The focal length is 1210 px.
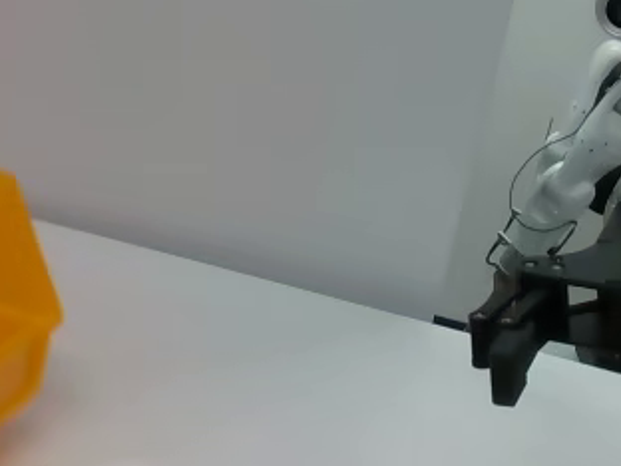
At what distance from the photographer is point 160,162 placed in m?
0.894

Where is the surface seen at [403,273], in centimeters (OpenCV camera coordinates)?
(6.8, 3.0, 89.1)

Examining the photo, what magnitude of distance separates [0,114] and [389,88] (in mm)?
286

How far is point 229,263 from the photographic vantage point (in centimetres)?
90.5

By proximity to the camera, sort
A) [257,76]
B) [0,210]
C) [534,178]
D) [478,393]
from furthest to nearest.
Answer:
1. [534,178]
2. [257,76]
3. [478,393]
4. [0,210]

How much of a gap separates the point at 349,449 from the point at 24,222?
207 mm

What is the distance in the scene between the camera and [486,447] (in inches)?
26.55

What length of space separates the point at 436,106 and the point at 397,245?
4.24 inches

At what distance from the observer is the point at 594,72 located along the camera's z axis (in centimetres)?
219.8

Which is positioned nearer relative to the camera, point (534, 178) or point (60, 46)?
point (60, 46)

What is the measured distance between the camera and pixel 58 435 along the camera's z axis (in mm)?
595

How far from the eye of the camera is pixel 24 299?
1.860 ft

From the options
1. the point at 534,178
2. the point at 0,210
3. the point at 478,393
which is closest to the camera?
the point at 0,210

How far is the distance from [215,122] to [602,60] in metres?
1.464

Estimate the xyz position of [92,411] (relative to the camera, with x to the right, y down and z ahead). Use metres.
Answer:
(-0.109, 0.090, 0.625)

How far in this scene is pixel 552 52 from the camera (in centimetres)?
281.7

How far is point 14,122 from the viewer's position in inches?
35.58

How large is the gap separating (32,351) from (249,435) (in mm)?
131

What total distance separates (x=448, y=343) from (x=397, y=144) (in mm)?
150

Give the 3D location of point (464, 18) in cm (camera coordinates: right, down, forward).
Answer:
(10.7, -15.0, 83.6)

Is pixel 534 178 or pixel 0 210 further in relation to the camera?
pixel 534 178

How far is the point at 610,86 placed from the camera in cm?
210.3
